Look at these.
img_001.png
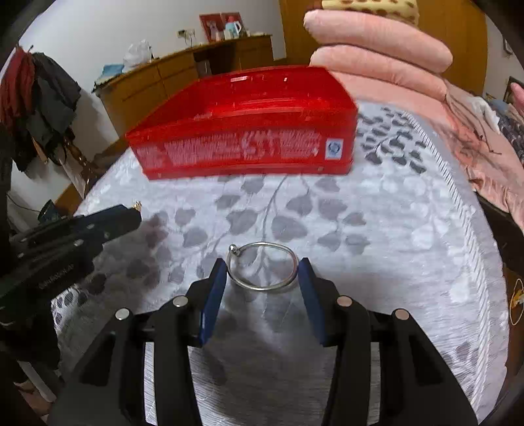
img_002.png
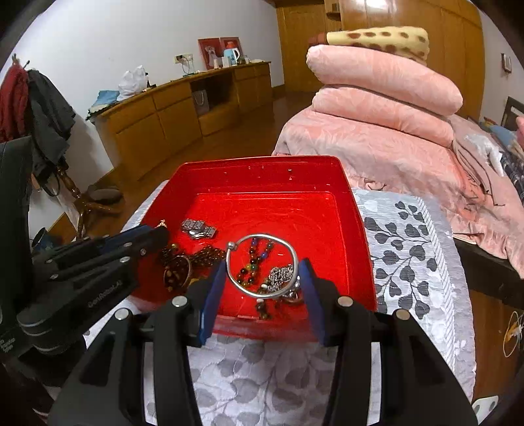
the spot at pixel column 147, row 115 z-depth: 118.5cm
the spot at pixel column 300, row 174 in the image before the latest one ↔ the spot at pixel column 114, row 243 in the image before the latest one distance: 20.6cm
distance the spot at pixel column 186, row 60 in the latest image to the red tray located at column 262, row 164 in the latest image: 225.2cm
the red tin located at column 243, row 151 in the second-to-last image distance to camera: 17.9cm
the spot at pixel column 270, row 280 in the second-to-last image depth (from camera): 12.9cm
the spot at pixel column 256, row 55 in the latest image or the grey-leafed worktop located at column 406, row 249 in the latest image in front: the grey-leafed worktop located at column 406, row 249 in the latest image
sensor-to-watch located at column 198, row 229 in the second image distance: 26.6cm
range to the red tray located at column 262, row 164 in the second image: 29.4cm
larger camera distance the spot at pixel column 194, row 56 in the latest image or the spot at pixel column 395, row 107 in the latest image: the spot at pixel column 194, row 56 in the latest image
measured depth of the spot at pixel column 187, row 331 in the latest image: 6.4cm
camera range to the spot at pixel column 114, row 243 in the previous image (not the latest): 16.9cm
